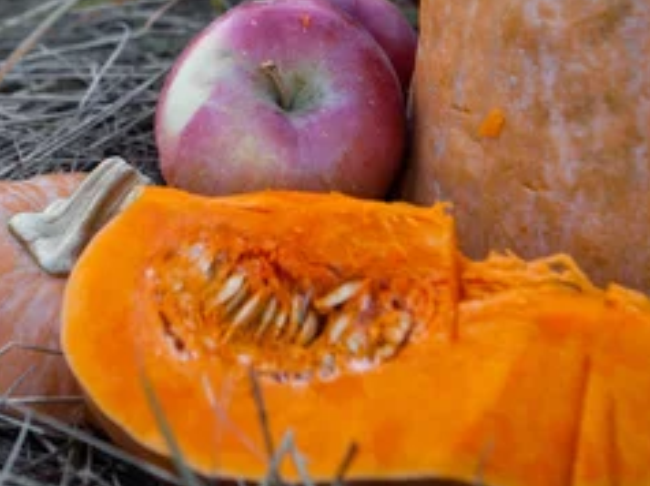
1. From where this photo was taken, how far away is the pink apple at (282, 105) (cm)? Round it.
62 cm
